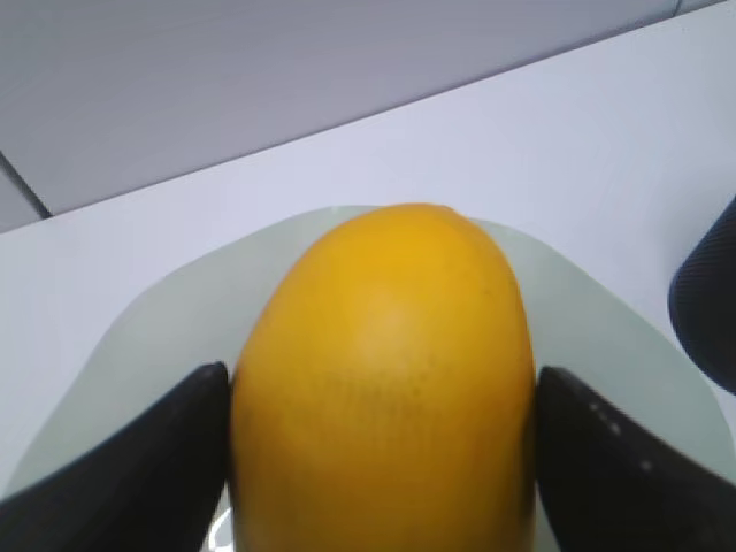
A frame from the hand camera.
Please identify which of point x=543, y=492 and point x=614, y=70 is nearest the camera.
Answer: point x=543, y=492
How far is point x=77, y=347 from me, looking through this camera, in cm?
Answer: 24.8 centimeters
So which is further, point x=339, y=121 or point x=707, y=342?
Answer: point x=339, y=121
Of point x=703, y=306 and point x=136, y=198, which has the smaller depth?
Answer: point x=703, y=306
